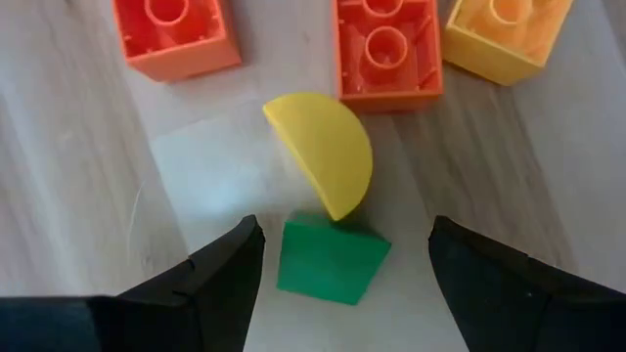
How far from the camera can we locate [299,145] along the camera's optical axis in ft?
0.28

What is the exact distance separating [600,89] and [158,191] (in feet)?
0.55

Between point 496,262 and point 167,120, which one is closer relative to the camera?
point 496,262

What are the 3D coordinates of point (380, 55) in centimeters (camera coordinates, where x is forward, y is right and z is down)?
(10.0, 2.1, -3.9)

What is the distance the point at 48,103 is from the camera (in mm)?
114

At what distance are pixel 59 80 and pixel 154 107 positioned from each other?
0.119ft

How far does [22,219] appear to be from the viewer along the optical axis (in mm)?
113

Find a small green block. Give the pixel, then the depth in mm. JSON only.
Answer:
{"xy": [328, 263], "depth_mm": 94}

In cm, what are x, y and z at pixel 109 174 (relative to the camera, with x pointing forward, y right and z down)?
(11.4, -7.5, -0.1)

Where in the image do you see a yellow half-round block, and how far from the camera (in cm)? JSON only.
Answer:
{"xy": [321, 152], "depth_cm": 8.6}

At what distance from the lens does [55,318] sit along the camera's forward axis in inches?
1.40

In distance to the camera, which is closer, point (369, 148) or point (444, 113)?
point (369, 148)

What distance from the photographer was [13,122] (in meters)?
0.11

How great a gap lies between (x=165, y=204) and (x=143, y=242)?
0.052 feet

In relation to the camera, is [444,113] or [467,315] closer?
[467,315]

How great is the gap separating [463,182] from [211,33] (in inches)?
3.96

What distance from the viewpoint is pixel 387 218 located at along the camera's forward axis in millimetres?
116

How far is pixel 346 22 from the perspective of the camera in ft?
0.32

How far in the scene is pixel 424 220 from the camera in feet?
0.38
